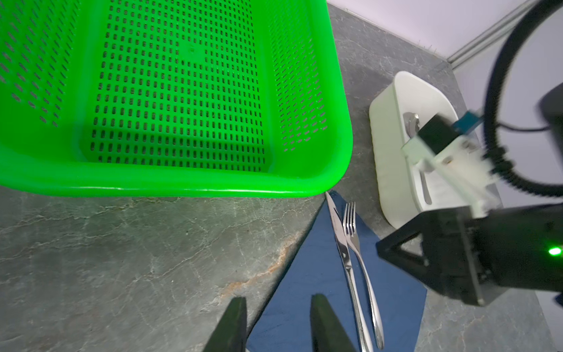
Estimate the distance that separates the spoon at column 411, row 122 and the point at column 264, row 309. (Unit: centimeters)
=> Estimated: 41.0 cm.
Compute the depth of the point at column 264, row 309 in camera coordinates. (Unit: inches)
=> 8.8 in or so.
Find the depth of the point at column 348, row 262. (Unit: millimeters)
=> Depth: 286 mm.
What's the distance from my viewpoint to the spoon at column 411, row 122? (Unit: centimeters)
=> Approximately 44.4 cm.
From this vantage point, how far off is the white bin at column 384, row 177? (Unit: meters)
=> Looks like 0.344 m.
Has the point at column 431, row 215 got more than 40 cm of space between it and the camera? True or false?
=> false
